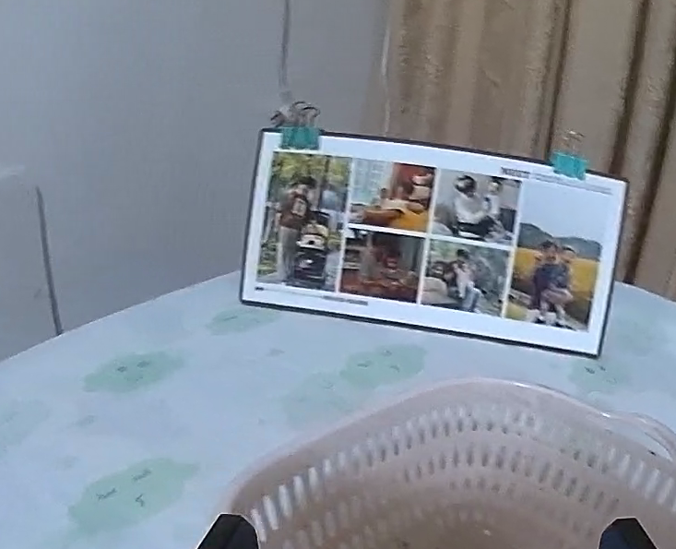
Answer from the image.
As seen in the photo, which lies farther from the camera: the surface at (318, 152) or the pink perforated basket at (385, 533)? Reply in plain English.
The surface at (318, 152) is more distant.
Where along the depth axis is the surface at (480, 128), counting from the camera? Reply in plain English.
Looks like 103.4 cm.
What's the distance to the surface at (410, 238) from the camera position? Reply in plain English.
The camera is 42.9 cm from the surface at (410, 238).
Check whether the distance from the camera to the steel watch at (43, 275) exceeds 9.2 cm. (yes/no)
I can't spot any steel watch.
